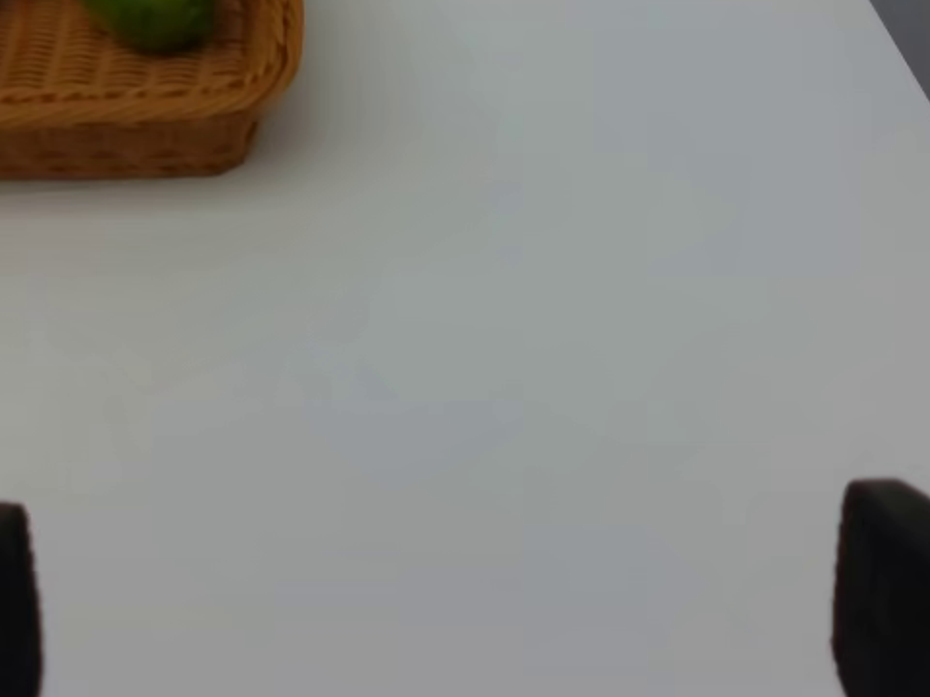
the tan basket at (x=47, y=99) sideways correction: left by 0.15 m
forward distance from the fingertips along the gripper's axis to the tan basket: 0.37 m
